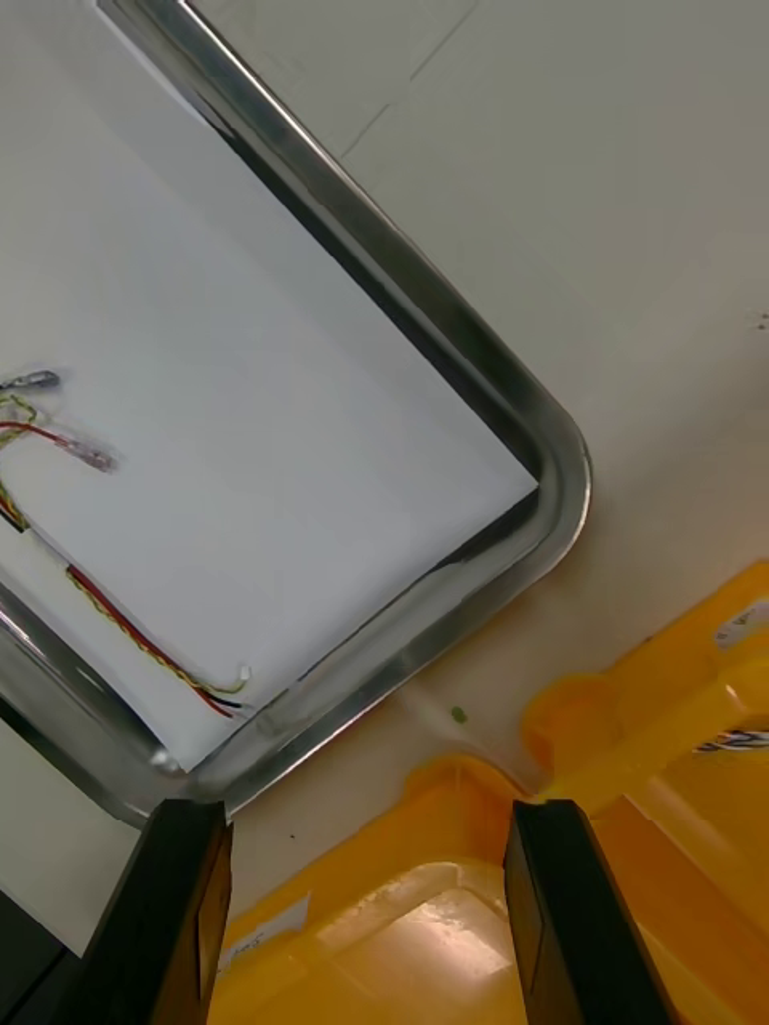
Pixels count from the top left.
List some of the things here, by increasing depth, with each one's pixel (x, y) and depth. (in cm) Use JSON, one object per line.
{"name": "yellow plastic bin", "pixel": [667, 759], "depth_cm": 19.1}
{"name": "white paper sheet", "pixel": [292, 462], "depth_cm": 24.8}
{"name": "metal tray", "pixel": [50, 694], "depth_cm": 28.1}
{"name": "yellow plastic bin", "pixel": [406, 920], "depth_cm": 31.2}

